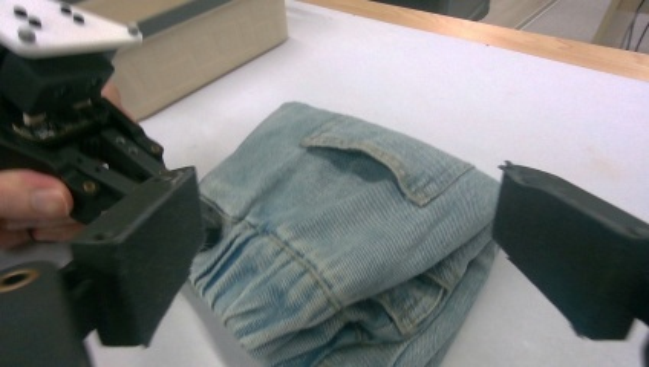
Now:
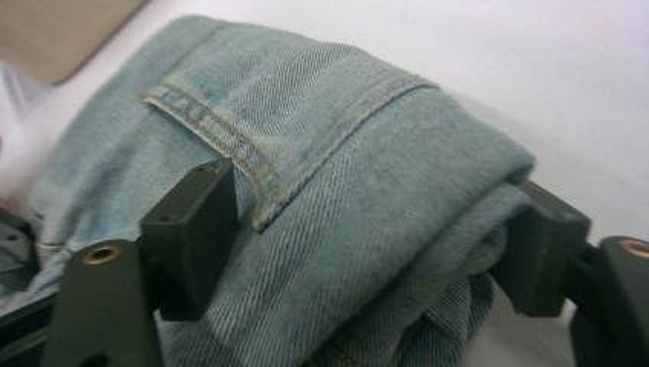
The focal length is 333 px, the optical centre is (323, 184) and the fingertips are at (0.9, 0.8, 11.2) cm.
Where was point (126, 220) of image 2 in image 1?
[287, 209]
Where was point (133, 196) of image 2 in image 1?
[297, 195]
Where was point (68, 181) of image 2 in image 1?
[241, 183]
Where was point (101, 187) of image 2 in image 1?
[272, 189]
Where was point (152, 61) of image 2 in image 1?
[298, 124]
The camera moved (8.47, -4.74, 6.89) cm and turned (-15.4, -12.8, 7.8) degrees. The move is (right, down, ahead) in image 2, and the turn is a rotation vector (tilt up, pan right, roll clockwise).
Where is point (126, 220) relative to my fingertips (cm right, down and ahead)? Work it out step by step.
Same point in image 1: (287, 209)
Lens distortion: small
Without the rotation = (287, 209) rotated by (15.4, 12.8, -7.8) degrees = (360, 118)
Shift in x = 360 - 126 = 234 px
Pixels from centre = 360 - 323 = 37 px
Depth = (focal length * move right - pixels from centre * move ahead) / shift = (333 * 8.47 - 37 * 6.89) / 234 = (2820.51 - 254.93) / 234 = 2565.58 / 234 = 11.0 cm
Right of the camera = (x - centre x) * depth / focal length = (126 - 323) * 11.0 / 333 = -6.5 cm
Down from the camera = (y - centre y) * depth / focal length = (220 - 184) * 11.0 / 333 = 1.2 cm
From the fingertips = (right, down, depth) - fingertips = (-6.5, 1.2, 11.0) - (0.9, 0.8, 11.2) = (-7.4, 0.4, -0.2) cm
Is that point where the fingertips would close? no
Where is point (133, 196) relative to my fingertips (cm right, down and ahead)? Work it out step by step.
Same point in image 1: (297, 195)
Lens distortion: small
Without the rotation = (297, 195) rotated by (15.4, 12.8, -7.8) degrees = (368, 102)
Shift in x = 368 - 133 = 235 px
Pixels from centre = 368 - 323 = 45 px
Depth = (focal length * move right - pixels from centre * move ahead) / shift = (333 * 8.47 - 45 * 6.89) / 235 = (2820.51 - 310.05) / 235 = 2510.46 / 235 = 10.7 cm
Right of the camera = (x - centre x) * depth / focal length = (133 - 323) * 10.7 / 333 = -6.1 cm
Down from the camera = (y - centre y) * depth / focal length = (196 - 184) * 10.7 / 333 = 0.4 cm
From the fingertips = (right, down, depth) - fingertips = (-6.1, 0.4, 10.7) - (0.9, 0.8, 11.2) = (-7.0, -0.4, -0.5) cm
Is that point where the fingertips would close? no
